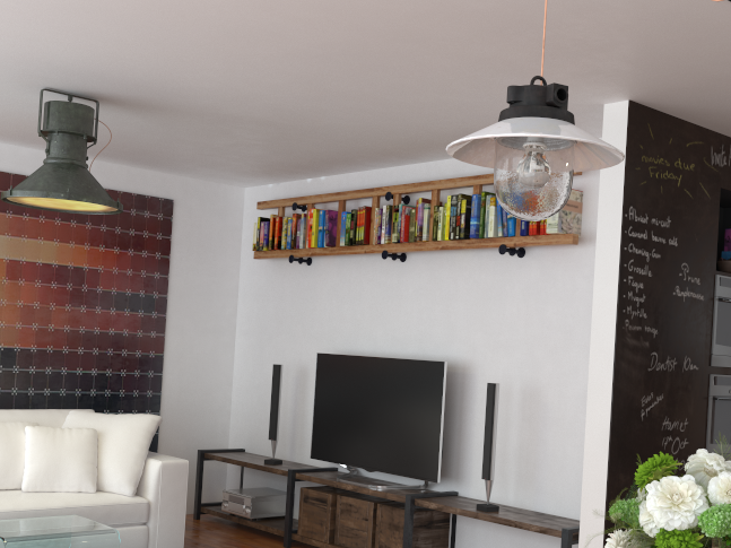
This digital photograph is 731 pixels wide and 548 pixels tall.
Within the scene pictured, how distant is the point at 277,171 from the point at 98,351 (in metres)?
1.77

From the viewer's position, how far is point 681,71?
4002 millimetres

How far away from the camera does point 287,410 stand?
23.7 feet

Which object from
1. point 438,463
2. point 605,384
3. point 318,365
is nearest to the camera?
point 605,384

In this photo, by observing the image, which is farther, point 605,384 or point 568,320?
point 568,320

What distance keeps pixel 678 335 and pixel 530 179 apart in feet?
9.80

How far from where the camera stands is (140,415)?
610 cm

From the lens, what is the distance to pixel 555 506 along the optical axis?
17.2 ft

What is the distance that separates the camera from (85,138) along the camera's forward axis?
201 inches

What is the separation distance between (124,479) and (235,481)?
1.98m

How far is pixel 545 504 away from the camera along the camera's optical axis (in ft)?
17.4

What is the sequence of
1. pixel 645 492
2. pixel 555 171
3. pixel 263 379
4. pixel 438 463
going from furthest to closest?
pixel 263 379 > pixel 438 463 > pixel 555 171 > pixel 645 492

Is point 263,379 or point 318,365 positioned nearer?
point 318,365

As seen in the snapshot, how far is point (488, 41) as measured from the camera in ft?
12.6

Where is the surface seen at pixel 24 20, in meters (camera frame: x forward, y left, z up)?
(4.07, 1.31, 0.97)

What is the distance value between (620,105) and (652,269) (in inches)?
30.1

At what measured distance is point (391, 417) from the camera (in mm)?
6053

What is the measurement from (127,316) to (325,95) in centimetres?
307

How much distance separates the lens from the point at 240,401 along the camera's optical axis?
770 cm

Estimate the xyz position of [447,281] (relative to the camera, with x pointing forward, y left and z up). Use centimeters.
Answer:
(607, -50, -5)

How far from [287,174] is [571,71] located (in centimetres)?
334

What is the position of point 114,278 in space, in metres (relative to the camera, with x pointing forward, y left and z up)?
(7.21, 1.75, -0.04)

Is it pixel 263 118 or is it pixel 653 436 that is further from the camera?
pixel 263 118
